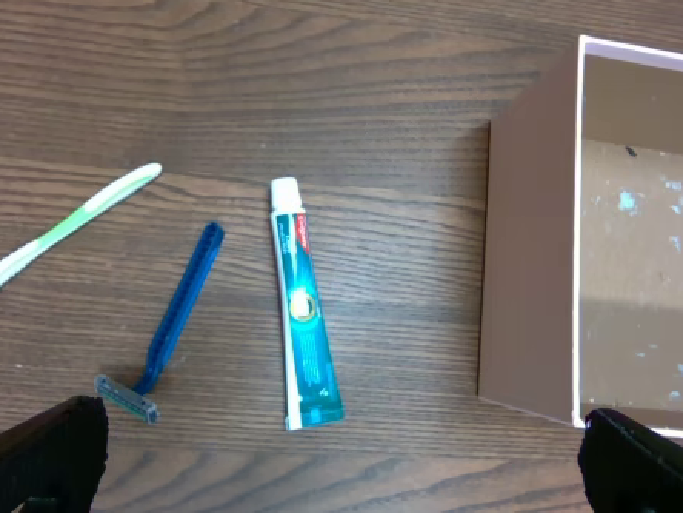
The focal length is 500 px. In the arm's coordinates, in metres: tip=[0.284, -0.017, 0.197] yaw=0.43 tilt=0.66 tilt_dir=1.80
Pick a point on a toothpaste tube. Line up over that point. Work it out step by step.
Toothpaste tube: at (314, 404)
Spot straight below the gripper: (287, 372)
Offset right in the picture ≈ 0.015 m
Offset up in the picture ≈ -0.017 m
Picture right, in the arm's axes = (cos(yaw), sin(yaw)) = (cos(0.43), sin(0.43)) = (0.909, 0.417)
Picture up, in the arm's axes = (-sin(yaw), cos(yaw)) = (-0.417, 0.909)
Move = offset right × picture right + offset up × picture up = 0.015 × (0.909, 0.417) + (-0.017) × (-0.417, 0.909) = (0.021, -0.009) m
New position = tip + move = (0.284, -0.017) + (0.021, -0.009) = (0.305, -0.026) m
Distance to move = √(0.021² + (-0.009)²) = 0.023 m
Lined up already (within 0.02 m)? 0.023 ≥ 0.02, so no
